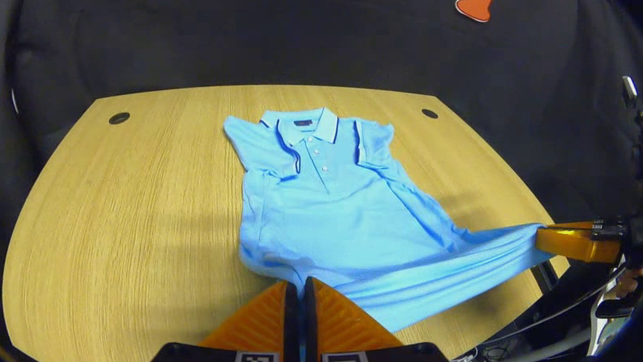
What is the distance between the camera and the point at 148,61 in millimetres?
472

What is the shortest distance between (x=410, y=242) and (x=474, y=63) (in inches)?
27.25

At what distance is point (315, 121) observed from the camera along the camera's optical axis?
0.543 metres

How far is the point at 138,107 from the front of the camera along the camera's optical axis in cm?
48.7

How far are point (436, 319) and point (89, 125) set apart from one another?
2.614ft

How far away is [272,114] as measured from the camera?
52.5 cm

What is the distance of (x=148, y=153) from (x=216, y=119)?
168mm

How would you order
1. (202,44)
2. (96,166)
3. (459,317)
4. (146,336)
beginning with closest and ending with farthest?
(146,336)
(459,317)
(96,166)
(202,44)

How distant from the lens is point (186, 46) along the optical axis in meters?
0.475

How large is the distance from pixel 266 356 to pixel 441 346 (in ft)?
0.960

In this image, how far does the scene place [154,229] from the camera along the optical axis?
11.30 inches

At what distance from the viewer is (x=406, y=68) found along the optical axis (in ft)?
2.168

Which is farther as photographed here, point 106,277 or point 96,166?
point 96,166

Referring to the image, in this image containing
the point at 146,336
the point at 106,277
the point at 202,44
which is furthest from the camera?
the point at 202,44

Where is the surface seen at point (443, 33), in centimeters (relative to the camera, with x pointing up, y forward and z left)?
(45.3, 53.6, -35.0)

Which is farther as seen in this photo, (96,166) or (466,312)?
(96,166)

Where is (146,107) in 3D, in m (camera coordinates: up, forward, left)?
(0.203, 0.493, 0.423)

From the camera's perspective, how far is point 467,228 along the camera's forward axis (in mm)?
389

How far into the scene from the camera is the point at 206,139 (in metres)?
0.441

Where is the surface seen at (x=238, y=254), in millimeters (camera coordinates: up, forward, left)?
(-105, 294, 102)

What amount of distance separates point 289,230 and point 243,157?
164 millimetres

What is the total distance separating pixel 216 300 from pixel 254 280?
5.4 centimetres

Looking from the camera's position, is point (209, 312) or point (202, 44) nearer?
point (209, 312)
